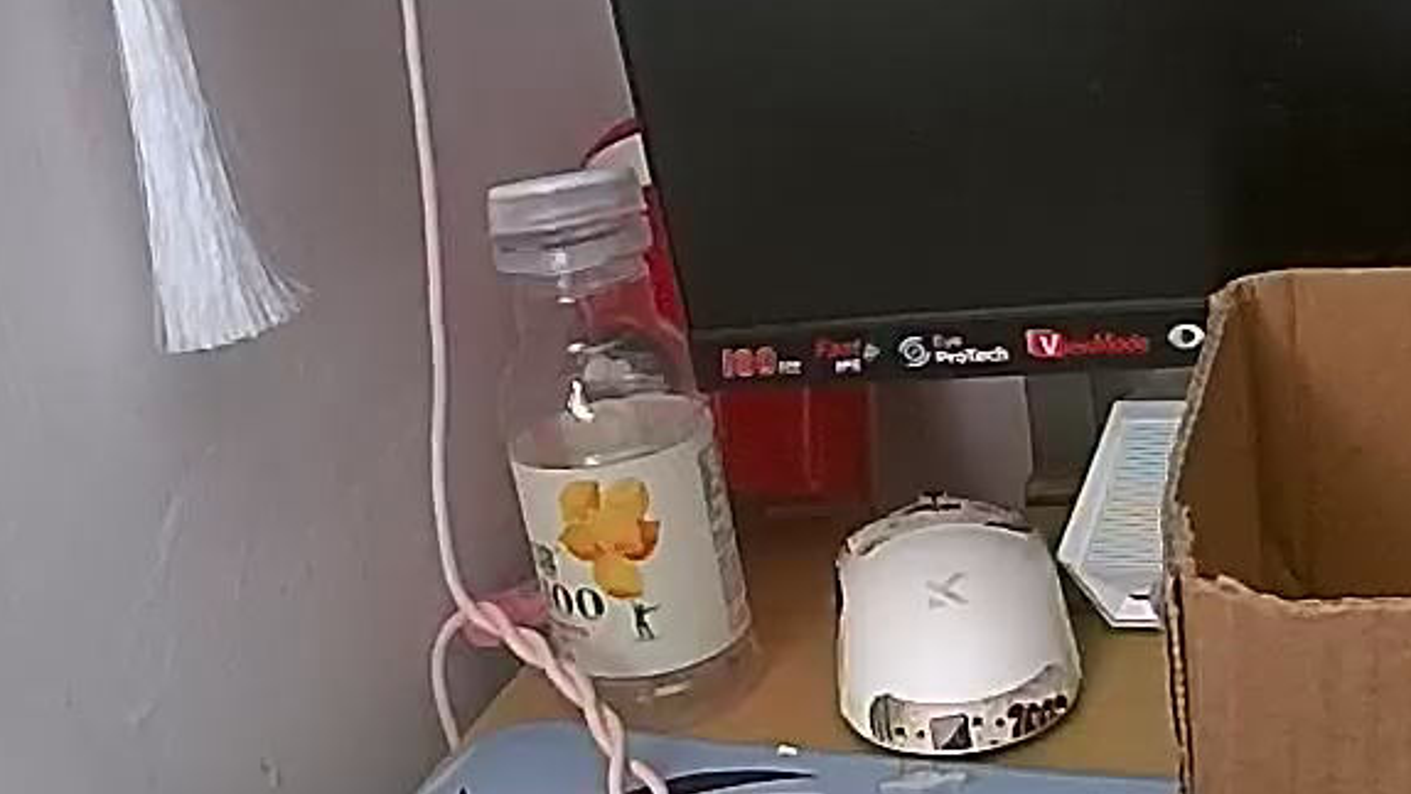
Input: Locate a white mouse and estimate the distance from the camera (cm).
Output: column 955, row 620, 37.9 centimetres
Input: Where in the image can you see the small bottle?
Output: column 618, row 485
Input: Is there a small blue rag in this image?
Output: No
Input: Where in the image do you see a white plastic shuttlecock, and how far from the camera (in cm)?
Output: I can't find the white plastic shuttlecock in this picture.
